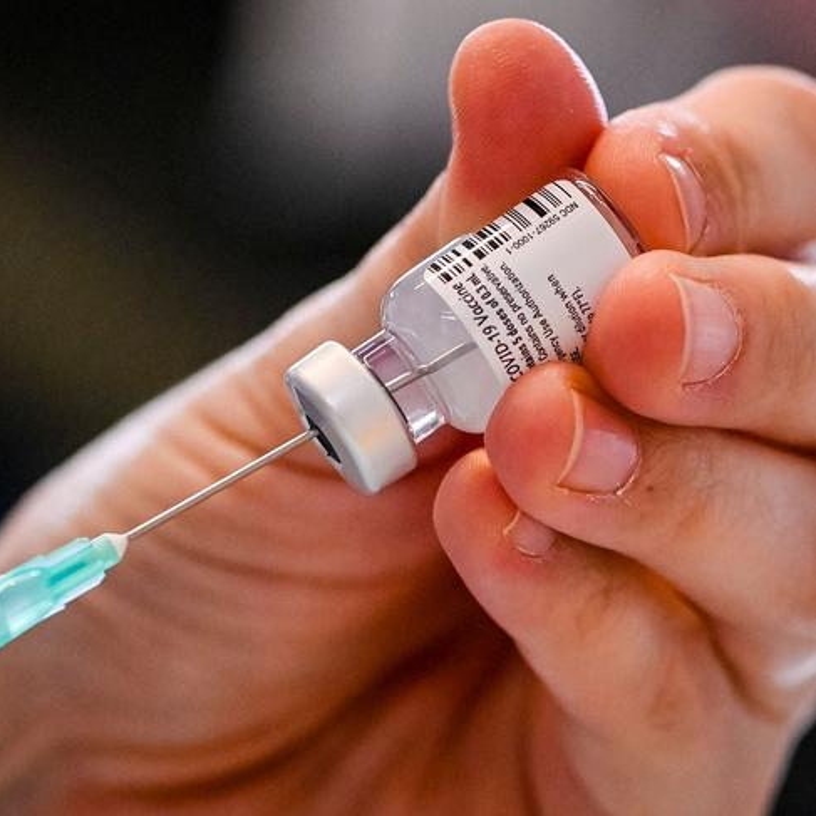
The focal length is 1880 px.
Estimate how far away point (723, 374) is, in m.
0.16
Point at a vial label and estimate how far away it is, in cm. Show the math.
Position in the image: (530, 278)
Edge pixels: (473, 337), (597, 210)
Size in the image = √((597 - 473)² + (337 - 210)²) = 177 px
Real size ≈ 1.5 cm
Depth = focal length × real size / size in the image = 1880 × 1.5 / 177 = 15.9 cm
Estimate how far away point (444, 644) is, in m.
0.22
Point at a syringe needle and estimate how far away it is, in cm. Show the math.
Position in the image: (222, 485)
Edge pixels: (126, 537), (315, 431)
Size in the image = √((315 - 126)² + (537 - 431)²) = 217 px
Real size ≈ 2.0 cm
Depth = focal length × real size / size in the image = 1880 × 2.0 / 217 = 17.3 cm
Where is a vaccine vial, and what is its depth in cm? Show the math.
Position in the image: (463, 329)
Edge pixels: (322, 446), (614, 208)
Size in the image = √((614 - 322)² + (446 - 208)²) = 377 px
Real size ≈ 3.3 cm
Depth = focal length × real size / size in the image = 1880 × 3.3 / 377 = 16.5 cm
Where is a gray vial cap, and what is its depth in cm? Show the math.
Position in the image: (352, 418)
Edge pixels: (309, 354), (394, 480)
Size in the image = √((394 - 309)² + (480 - 354)²) = 152 px
Real size ≈ 1.3 cm
Depth = focal length × real size / size in the image = 1880 × 1.3 / 152 = 16.1 cm
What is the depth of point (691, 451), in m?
0.17
